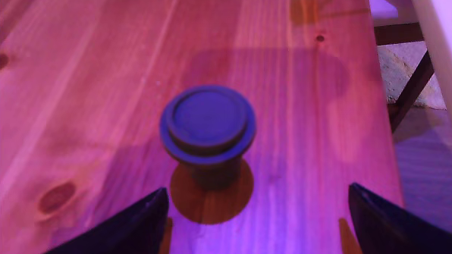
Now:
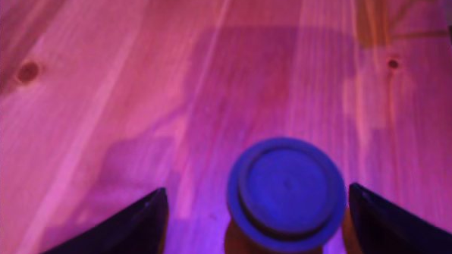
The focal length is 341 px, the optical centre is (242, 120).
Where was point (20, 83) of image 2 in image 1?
out of view
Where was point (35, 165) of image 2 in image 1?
[5, 135]
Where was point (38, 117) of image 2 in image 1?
[8, 97]
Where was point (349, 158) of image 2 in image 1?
[279, 113]
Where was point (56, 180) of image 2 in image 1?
[24, 146]
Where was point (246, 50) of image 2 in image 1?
[193, 33]
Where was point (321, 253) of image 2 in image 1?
[252, 187]
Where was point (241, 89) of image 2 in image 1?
[188, 65]
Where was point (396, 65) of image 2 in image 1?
[322, 39]
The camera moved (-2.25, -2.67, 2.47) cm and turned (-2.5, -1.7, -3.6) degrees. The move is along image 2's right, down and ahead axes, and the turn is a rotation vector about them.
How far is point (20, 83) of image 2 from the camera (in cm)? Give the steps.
Match in image 1: out of view, so can't triangulate
Depth by eye ≈ 17.0 cm
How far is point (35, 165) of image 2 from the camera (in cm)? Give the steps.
Match in image 1: (5, 135)
Lens distortion: small
Corrected for the turn = (5, 135) rotated by (2.5, 1.7, 3.6) degrees = (20, 106)
Disparity in y = 106 - 165 = -59 px
Pixels from centre = 106 - 120 = -14 px
Depth = (focal length · move down - pixels from centre · move ahead) / disparity = (341 · (-2.67) - (-14) · 2.47) / (-59) = (-910.47 - (-34.58)) / (-59) = -875.89 / (-59) = 14.8 cm
